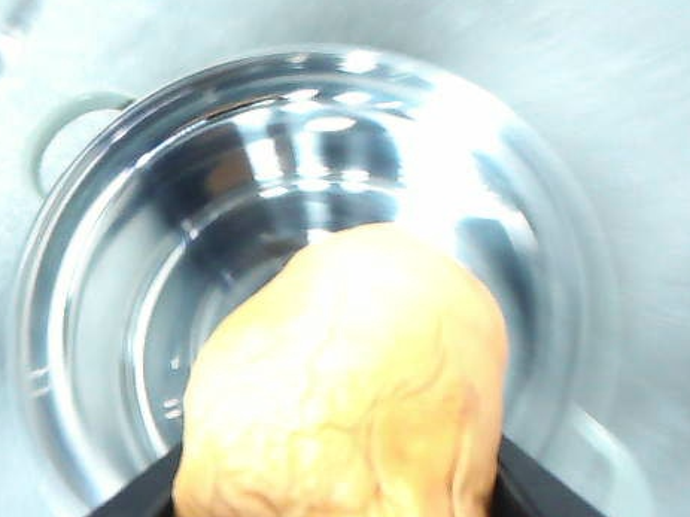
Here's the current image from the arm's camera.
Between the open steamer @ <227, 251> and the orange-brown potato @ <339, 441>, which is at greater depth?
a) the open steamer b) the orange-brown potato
a)
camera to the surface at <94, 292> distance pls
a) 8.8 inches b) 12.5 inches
b)
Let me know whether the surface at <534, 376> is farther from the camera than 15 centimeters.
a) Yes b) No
a)
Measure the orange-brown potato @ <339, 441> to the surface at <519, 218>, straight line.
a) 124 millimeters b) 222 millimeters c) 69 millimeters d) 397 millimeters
b)
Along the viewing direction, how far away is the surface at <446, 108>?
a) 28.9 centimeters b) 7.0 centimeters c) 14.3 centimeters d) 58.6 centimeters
a)
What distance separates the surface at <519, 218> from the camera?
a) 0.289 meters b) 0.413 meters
a)
